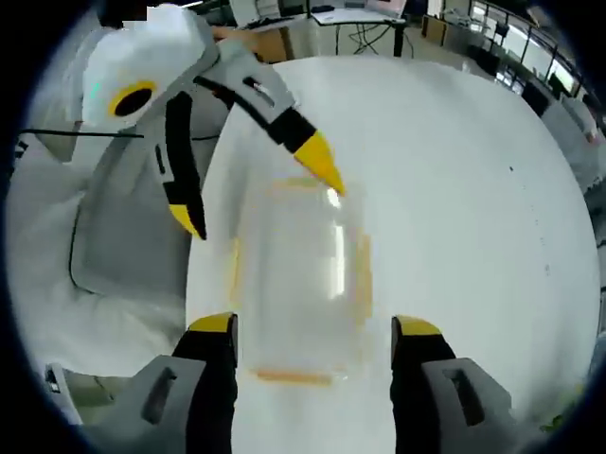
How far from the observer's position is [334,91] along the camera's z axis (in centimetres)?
35.6

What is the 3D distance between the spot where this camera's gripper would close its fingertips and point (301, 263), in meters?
0.105

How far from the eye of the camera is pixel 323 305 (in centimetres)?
20.9

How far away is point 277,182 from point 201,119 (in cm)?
25.9

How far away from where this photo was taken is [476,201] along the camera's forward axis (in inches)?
8.80

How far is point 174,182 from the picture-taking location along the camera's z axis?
0.134m

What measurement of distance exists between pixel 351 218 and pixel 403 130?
0.197m

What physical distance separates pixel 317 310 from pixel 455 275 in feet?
0.573

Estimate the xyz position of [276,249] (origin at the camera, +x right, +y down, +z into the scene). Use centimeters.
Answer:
(-4.0, 2.3, 24.0)

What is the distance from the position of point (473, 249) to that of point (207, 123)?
0.534 meters

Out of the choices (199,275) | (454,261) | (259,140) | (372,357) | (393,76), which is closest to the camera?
(372,357)

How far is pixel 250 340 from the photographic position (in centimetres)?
20.2

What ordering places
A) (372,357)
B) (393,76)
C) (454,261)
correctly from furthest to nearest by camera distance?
(393,76) > (454,261) > (372,357)

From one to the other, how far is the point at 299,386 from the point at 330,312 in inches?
3.84

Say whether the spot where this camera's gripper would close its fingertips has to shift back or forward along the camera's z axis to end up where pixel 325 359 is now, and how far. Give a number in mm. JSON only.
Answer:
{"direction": "forward", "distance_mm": 57}

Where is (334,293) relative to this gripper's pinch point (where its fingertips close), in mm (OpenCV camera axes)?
(16, 15, 84)

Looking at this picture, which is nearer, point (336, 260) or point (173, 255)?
point (336, 260)

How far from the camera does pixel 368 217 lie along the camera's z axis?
0.785ft

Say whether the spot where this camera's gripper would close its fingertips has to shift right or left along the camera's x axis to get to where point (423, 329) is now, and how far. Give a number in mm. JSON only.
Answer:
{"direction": "right", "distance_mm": 47}

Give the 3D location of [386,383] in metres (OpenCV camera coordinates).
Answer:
(0.086, 0.172, 0.163)

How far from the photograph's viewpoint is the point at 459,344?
162 millimetres

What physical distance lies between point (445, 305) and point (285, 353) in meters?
0.194

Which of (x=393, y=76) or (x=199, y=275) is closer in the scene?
(x=199, y=275)

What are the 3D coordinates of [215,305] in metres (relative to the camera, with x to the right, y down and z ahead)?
(-0.121, 0.096, 0.223)

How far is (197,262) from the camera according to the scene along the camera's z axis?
0.248 metres

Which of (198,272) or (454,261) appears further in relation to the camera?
(198,272)

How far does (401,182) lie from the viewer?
25.1 cm
